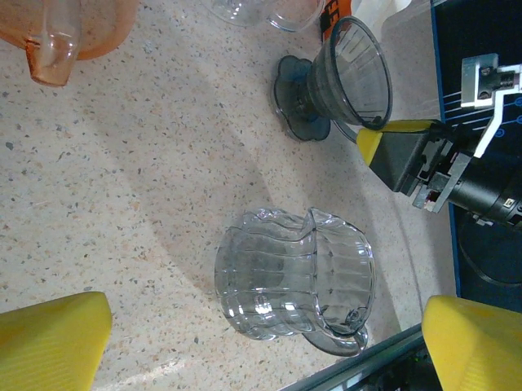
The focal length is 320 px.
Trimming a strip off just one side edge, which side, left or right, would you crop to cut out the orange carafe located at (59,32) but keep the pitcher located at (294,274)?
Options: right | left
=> left
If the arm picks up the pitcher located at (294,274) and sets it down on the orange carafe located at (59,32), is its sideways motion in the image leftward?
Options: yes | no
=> yes
